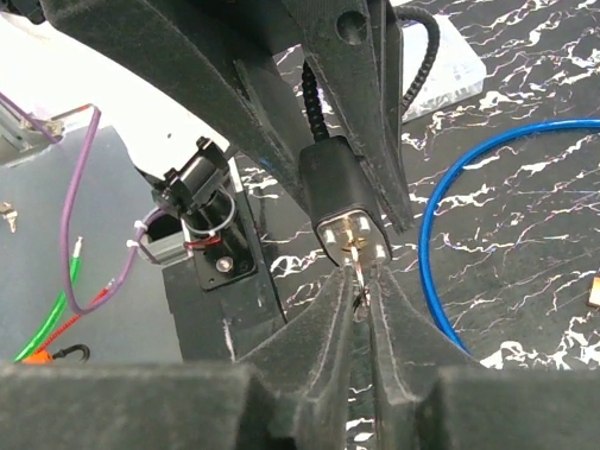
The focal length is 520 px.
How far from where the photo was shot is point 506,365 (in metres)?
0.49

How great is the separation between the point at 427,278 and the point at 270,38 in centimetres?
42.9

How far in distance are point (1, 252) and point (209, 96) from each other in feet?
2.32

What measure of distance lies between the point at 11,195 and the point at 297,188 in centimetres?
75.3

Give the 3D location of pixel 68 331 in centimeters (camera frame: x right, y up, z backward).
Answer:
(-27.1, -12.6, -65.2)

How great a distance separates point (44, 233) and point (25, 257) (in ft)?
0.12

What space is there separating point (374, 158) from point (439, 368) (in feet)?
0.31

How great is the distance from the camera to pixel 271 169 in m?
0.17

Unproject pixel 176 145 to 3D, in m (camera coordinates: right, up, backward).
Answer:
(-0.120, 0.079, -0.527)

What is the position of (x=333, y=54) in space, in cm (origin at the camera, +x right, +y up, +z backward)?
(0.9, 4.6, -13.8)

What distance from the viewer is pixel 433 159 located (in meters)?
0.64

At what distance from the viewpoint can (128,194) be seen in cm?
74.3

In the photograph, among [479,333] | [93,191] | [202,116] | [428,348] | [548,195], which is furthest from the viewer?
[93,191]

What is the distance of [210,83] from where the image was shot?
14.4 cm

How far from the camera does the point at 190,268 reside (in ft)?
2.14

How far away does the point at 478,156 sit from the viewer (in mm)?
628

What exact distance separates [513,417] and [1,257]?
819mm

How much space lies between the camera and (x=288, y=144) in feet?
0.54

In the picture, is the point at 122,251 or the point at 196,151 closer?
the point at 196,151

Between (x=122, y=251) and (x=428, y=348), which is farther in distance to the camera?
(x=122, y=251)

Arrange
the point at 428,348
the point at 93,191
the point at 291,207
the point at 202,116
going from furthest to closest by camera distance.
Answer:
the point at 93,191, the point at 291,207, the point at 202,116, the point at 428,348

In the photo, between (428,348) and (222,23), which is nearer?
(428,348)

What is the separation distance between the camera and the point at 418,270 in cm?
57.1
